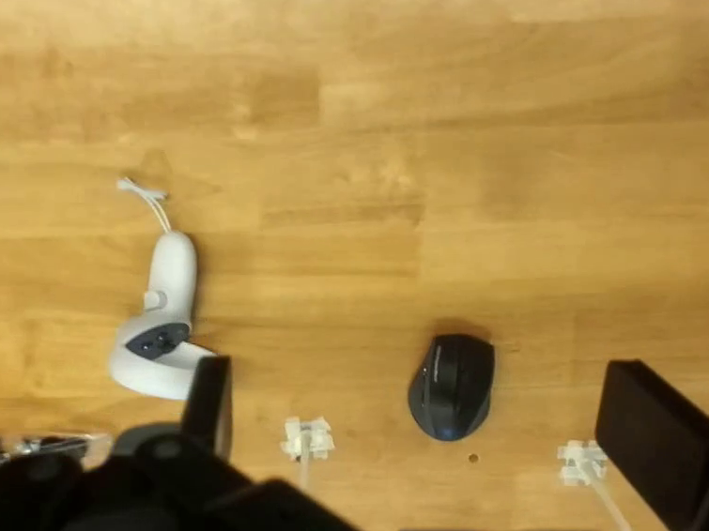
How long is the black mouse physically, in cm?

9.5

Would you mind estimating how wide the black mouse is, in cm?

6.7

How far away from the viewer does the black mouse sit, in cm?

59.3

